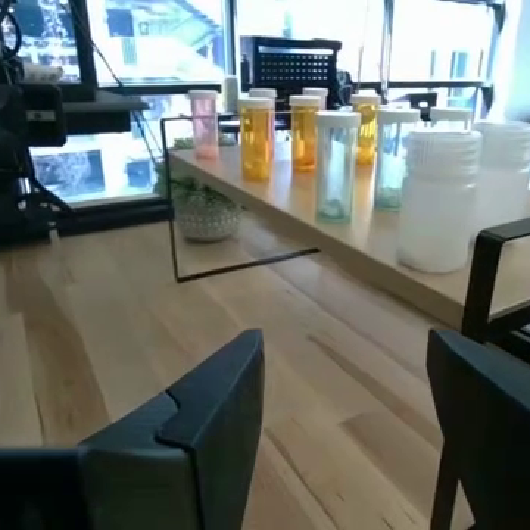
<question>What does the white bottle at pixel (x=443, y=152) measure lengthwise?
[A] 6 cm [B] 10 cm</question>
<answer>A</answer>
